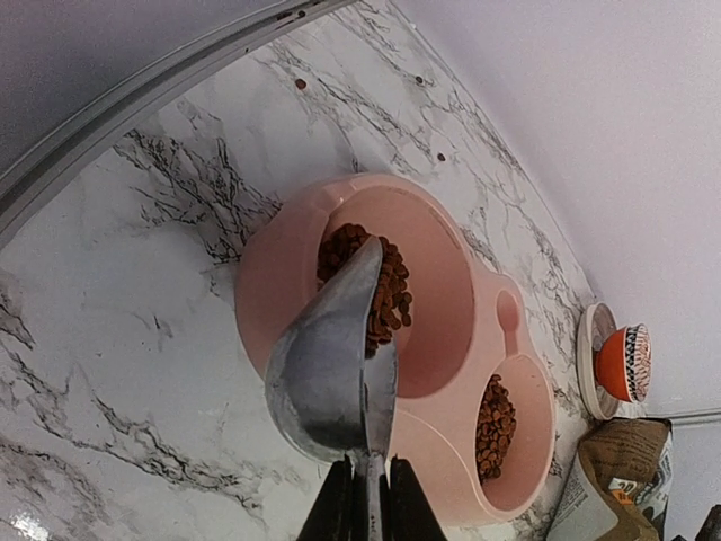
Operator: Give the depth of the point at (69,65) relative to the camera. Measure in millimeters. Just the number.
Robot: 134
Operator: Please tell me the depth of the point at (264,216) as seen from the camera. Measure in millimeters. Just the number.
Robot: 219
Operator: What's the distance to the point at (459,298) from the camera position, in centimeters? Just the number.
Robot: 25.3
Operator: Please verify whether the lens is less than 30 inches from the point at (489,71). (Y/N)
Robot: Y
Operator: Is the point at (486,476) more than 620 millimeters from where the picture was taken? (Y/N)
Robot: N
